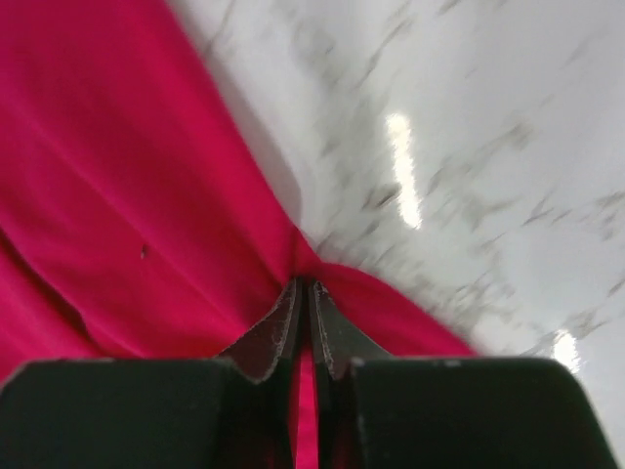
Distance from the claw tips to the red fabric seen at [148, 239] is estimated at 6.4 centimetres.
